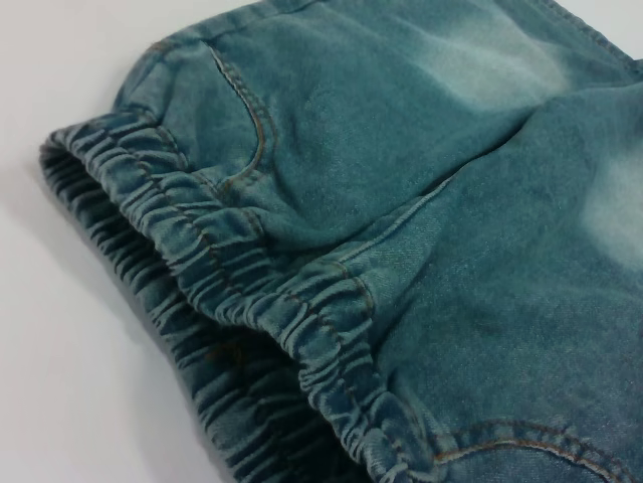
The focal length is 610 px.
Do you think the spot at (459, 220) or the spot at (419, 415) is closer to the camera? The spot at (419, 415).
Do you think the spot at (588, 108) or the ruched waistband at (231, 302) is closer to the camera? The ruched waistband at (231, 302).
Do you think the spot at (378, 365) or the spot at (54, 349) is closer to the camera? The spot at (54, 349).
What depth would a depth sensor at the camera report for the spot at (357, 268), in mm? Approximately 255 mm.
